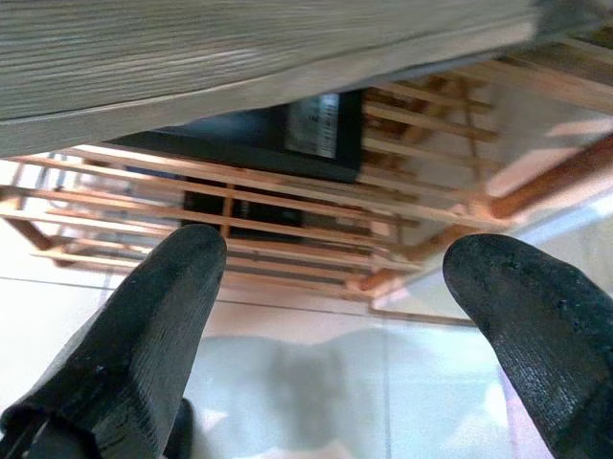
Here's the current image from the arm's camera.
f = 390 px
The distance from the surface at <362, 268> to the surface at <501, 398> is 42.7 centimeters.
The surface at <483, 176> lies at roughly 38.9 centimeters from the camera.
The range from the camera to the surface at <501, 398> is 76.2 centimeters.
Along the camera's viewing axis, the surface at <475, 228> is 43.6 centimeters out.
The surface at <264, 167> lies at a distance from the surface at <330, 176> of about 5.1 centimeters.
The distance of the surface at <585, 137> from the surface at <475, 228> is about 14.7 centimeters.
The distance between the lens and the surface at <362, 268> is 64.7 centimeters.
